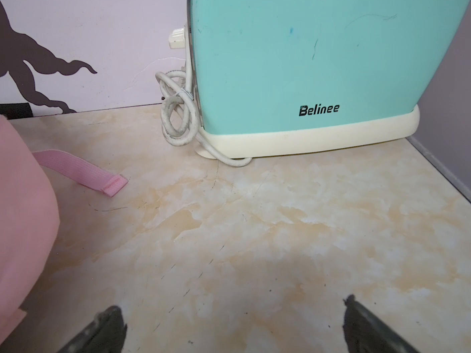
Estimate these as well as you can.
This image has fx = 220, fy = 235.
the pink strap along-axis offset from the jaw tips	20.1 cm
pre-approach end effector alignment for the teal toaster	6.6 cm right, then 8.5 cm up
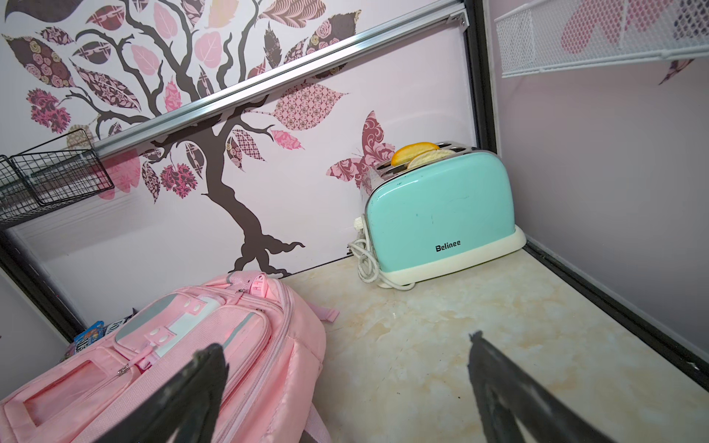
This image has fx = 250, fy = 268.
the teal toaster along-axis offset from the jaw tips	32.0 cm
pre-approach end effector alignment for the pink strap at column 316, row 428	3.3 cm left, then 21.0 cm down
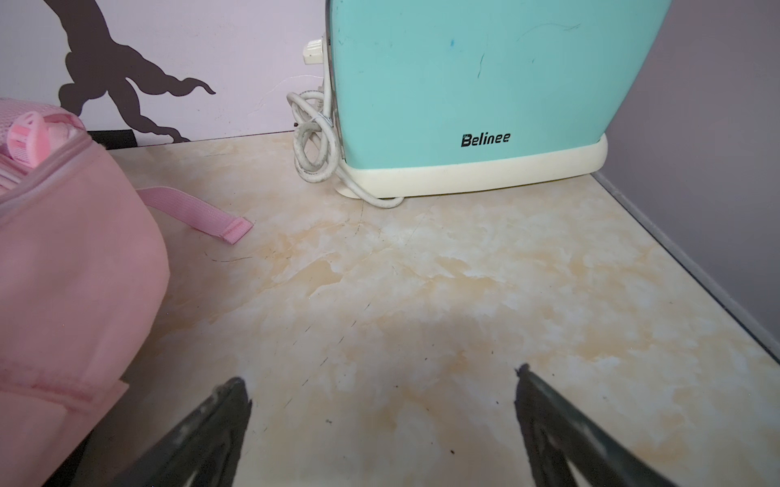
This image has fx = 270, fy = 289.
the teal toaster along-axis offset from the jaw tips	18.1 cm
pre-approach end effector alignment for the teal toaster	6.4 cm right, then 8.4 cm up
